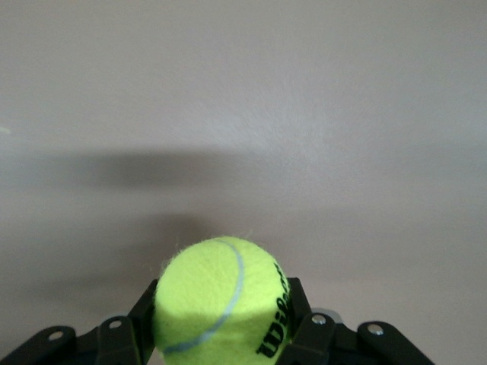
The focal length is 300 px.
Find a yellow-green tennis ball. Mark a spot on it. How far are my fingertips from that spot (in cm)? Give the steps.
Where the fingertips would meet: at (225, 290), depth ≈ 16.4 cm
Yellow-green tennis ball: at (222, 298), depth ≈ 12.0 cm
Forward = object depth - fingertip depth = 12.0 - 16.4 = -4.4 cm
Right of the fingertips ≈ 0.2 cm
Down from the fingertips ≈ -1.3 cm
Distance = sqrt(forward^2 + right^2 + down^2) = sqrt((-4.4)^2 + 0.2^2 + (-1.3)^2) = 4.6 cm
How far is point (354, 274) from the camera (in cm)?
26.2
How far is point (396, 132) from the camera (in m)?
0.254
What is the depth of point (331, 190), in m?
0.252
